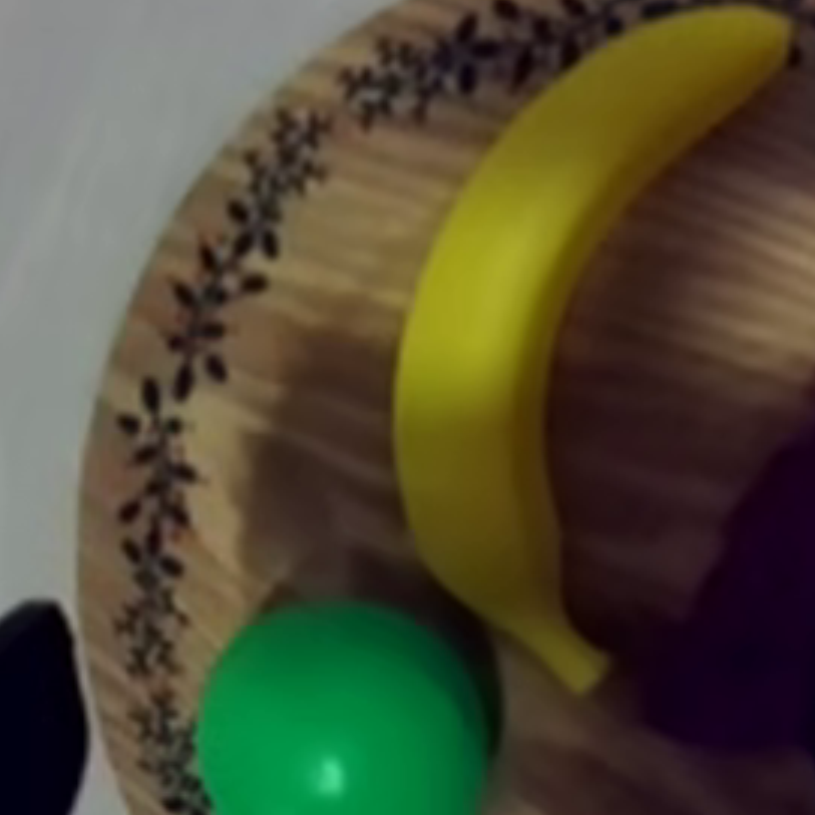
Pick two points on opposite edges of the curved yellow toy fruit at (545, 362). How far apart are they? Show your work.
Real size ~ 12.7 cm
Edges: (473, 608), (643, 29)
Size in the image = sqrt((643 - 473)**2 + (608 - 29)**2) = 603 px
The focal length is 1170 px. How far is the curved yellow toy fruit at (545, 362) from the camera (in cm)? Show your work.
Distance = focal length * real size / size in the image = 1170 * 12.7 / 603 = 24.6 cm
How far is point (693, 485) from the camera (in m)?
0.258
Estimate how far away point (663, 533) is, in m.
0.260
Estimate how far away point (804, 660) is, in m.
0.214
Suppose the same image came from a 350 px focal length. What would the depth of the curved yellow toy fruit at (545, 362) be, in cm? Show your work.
Distance = focal length * real size / size in the image = 350 * 12.7 / 603 = 7.4 cm
